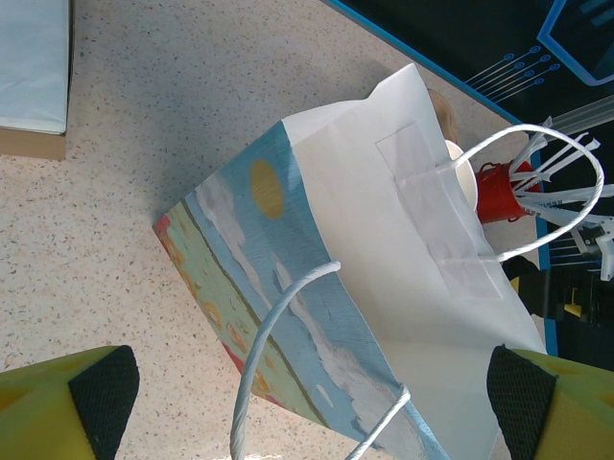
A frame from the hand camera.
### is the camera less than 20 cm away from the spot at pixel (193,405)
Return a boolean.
False

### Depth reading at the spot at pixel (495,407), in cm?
9.0

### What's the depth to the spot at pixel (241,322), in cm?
31.3

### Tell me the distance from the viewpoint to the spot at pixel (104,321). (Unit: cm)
34.2

